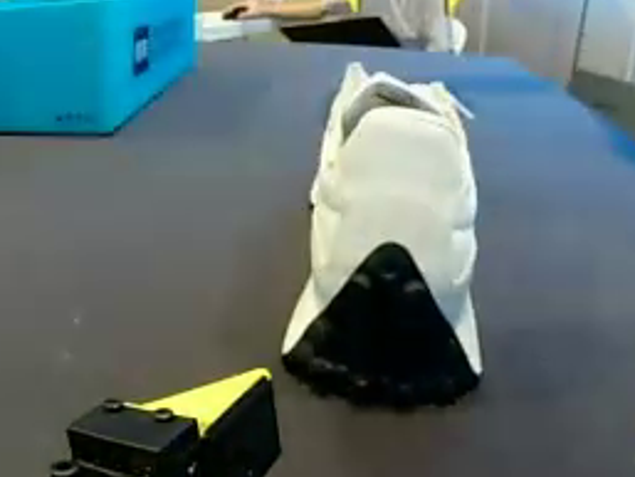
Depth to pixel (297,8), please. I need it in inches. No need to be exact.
75 in.
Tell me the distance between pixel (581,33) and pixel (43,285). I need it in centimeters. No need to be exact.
239 cm.
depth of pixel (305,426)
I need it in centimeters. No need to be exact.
21 cm.
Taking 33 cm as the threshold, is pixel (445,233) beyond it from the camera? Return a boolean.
False
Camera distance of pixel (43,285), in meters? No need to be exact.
0.29 m.
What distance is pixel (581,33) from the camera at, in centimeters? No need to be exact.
202 cm.
